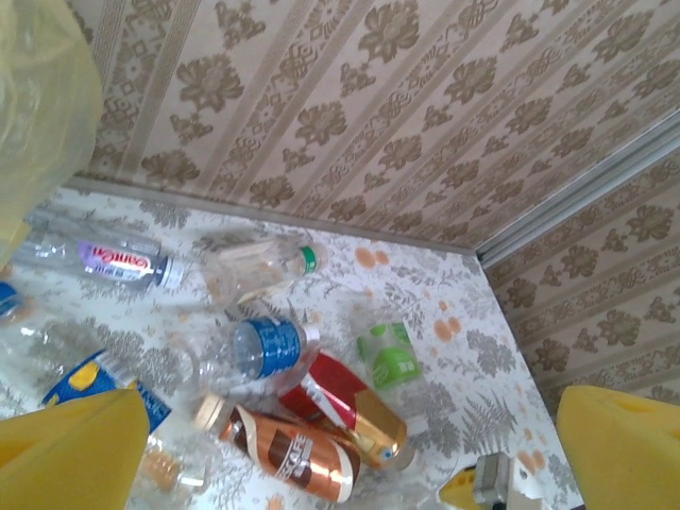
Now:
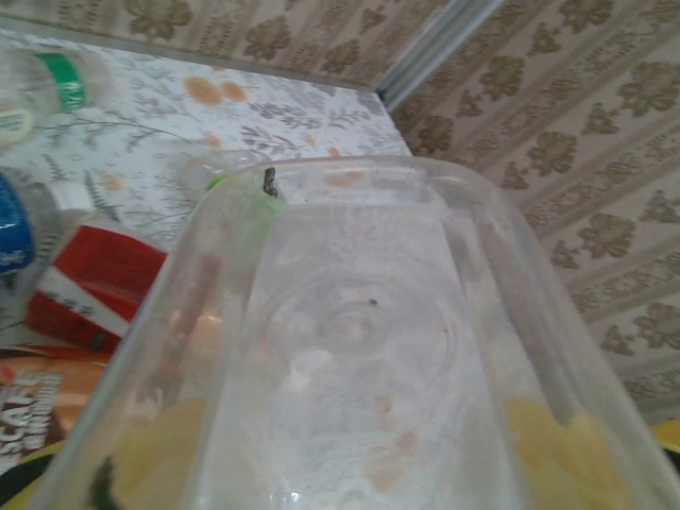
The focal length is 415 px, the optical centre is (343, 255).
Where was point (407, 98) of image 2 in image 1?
[500, 261]
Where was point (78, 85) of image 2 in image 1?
[314, 263]
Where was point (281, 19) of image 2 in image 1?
[418, 212]
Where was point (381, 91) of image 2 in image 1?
[480, 254]
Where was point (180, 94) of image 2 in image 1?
[352, 259]
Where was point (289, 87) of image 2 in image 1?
[416, 253]
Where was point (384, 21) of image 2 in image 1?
[489, 212]
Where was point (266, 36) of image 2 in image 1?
[406, 220]
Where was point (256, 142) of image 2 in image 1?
[393, 295]
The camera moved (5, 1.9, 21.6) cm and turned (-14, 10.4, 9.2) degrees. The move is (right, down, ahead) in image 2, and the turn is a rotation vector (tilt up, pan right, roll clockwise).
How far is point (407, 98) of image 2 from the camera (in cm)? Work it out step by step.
In image 1: (500, 261)
Lens distortion: small
Corrected for the turn = (500, 261) rotated by (14, -10.4, -9.2) degrees = (413, 141)
Shift in y = 141 - 98 = 43 px
Pixels from centre = 141 - 255 = -114 px
Depth = (focal length · move down - pixels from centre · move ahead) / shift = (415 · 1.9 - (-114) · 21.6) / 43 = (788.5 - (-2462.4)) / 43 = 3250.9 / 43 = 75.6 cm
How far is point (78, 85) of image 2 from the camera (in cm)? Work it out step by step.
In image 1: (314, 263)
Lens distortion: small
Corrected for the turn = (314, 263) rotated by (14, -10.4, -9.2) degrees = (228, 170)
Shift in x = 228 - 78 = 150 px
Pixels from centre = 228 - 343 = -115 px
Depth = (focal length · move right - pixels from centre · move ahead) / shift = (415 · 5 - (-115) · 21.6) / 150 = (2075 - (-2484)) / 150 = 4559 / 150 = 30.4 cm
